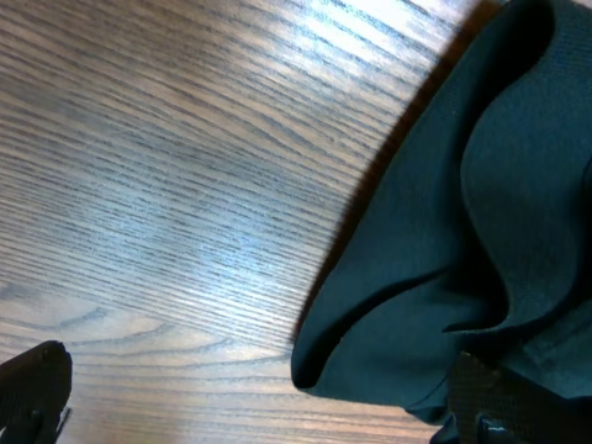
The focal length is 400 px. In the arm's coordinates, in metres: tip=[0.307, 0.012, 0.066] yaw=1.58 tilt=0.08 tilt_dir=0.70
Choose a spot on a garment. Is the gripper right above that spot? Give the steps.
Garment: pixel (496, 265)
Going straight down, the gripper lands at: (251, 214)
Error right in the picture ≈ 0.101 m
Error up in the picture ≈ -0.020 m
Picture right, in the arm's axes = (cos(yaw), sin(yaw)) = (cos(1.58), sin(1.58)) = (-0.009, 1.000)
Picture up, in the arm's axes = (-sin(yaw), cos(yaw)) = (-1.000, -0.009)
Move = error right × picture right + error up × picture up = 0.101 × (-0.009, 1.000) + (-0.020) × (-1.000, -0.009) = (0.019, 0.101) m
Target = tip + move = (0.307, 0.012) + (0.019, 0.101) = (0.326, 0.113) m
Length of the move = √(0.019² + 0.101²) = 0.103 m
Lined up (within 0.02 m)? 0.103 ≥ 0.02, so no
